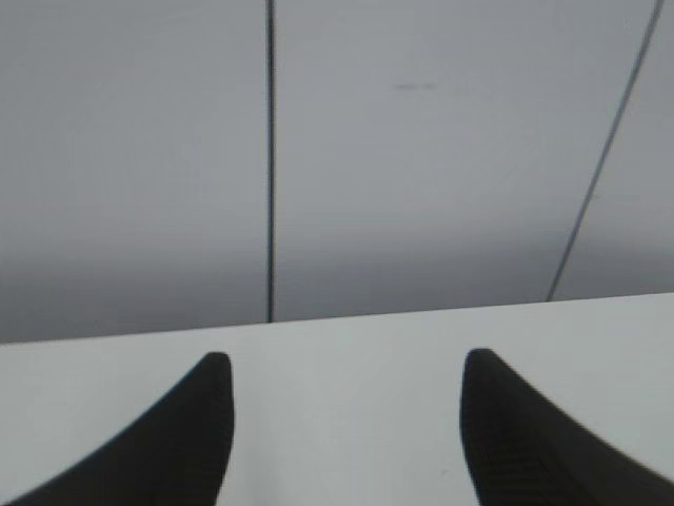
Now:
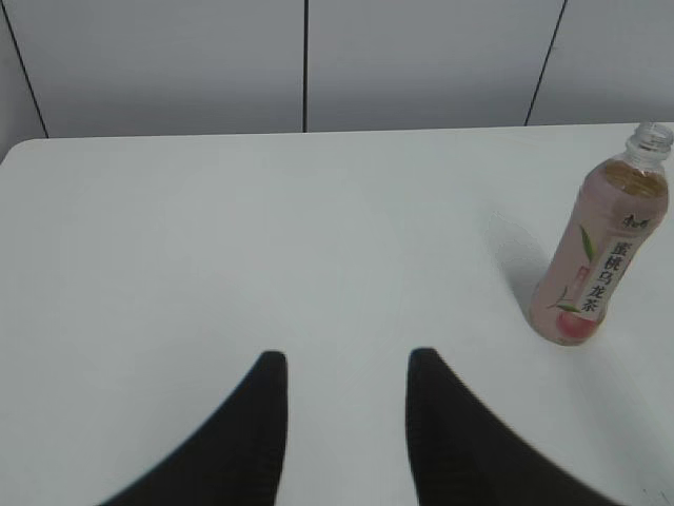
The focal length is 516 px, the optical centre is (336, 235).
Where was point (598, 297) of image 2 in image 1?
out of view
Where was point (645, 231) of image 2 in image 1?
out of view
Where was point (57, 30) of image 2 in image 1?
out of view
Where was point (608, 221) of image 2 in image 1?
out of view
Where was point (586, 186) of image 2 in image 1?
out of view
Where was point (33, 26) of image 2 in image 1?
out of view
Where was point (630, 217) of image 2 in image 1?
out of view
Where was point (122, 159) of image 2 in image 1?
out of view
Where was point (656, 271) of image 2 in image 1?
out of view
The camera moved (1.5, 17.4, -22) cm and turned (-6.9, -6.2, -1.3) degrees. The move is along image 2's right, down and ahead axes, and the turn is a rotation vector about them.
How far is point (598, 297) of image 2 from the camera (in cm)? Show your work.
Same point in image 1: out of view, so can't triangulate
Depth by eye ≈ 44.2 cm
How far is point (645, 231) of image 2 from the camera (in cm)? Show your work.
Same point in image 1: out of view, so can't triangulate
Depth by eye ≈ 39.4 cm
